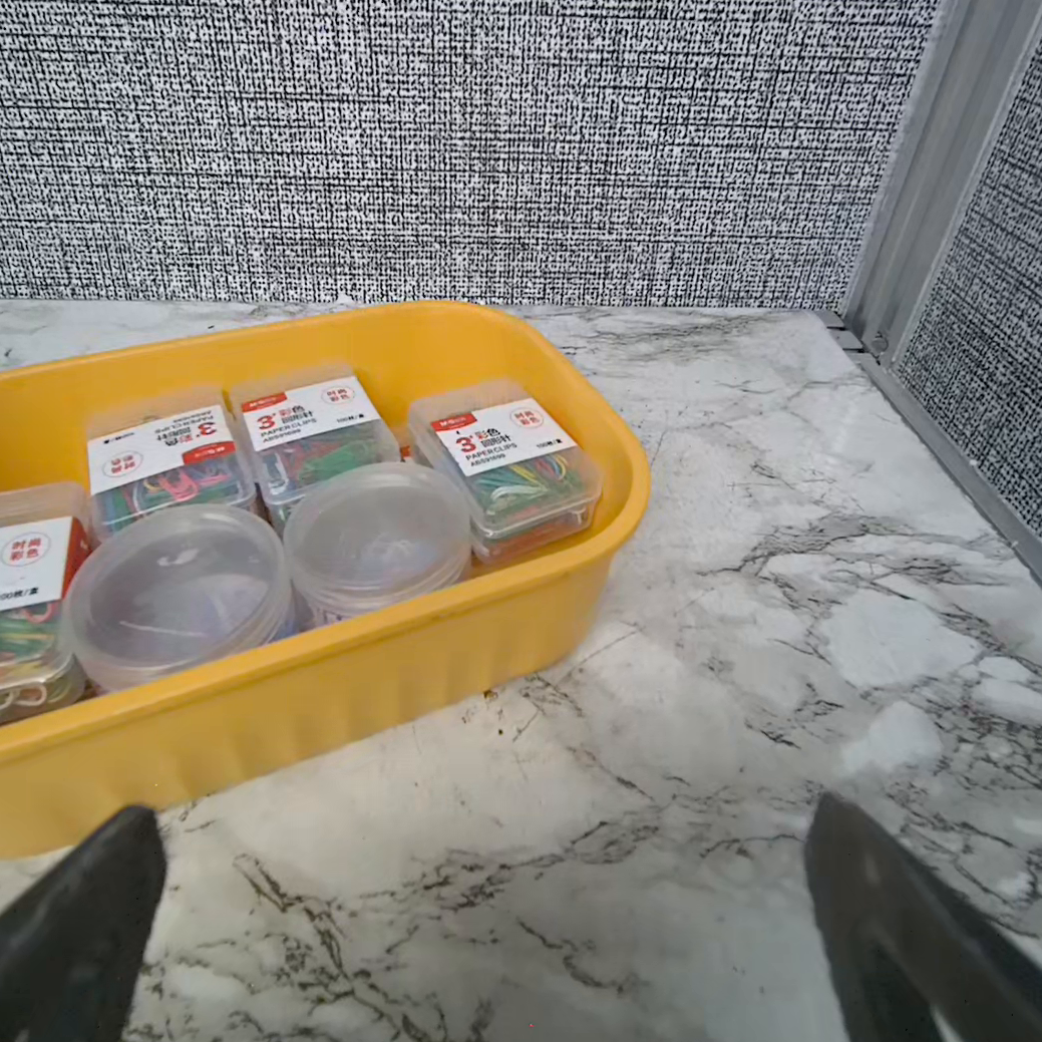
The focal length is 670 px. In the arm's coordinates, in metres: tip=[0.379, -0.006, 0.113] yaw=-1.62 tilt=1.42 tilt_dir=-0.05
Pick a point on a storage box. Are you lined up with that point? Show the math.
Storage box: at (279, 715)
Going straight down, the gripper lands: below the image
Offset right in the image ≈ -0.059 m
Offset up in the image ≈ 0.068 m
Image right, in the arm's axes = (cos(yaw), sin(yaw)) = (cos(-1.62), sin(-1.62)) = (-0.049, -0.999)
Image up, in the arm's axes = (-sin(yaw), cos(yaw)) = (0.999, -0.049)
Move = offset right × image right + offset up × image up = -0.059 × (-0.049, -0.999) + 0.068 × (0.999, -0.049) = (0.071, 0.056) m
Target = tip + move = (0.379, -0.006) + (0.071, 0.056) = (0.450, 0.050) m
Length of the move = √(0.071² + 0.056²) = 0.090 m
Lined up (within 0.02 m)? 0.090 ≥ 0.02, so no
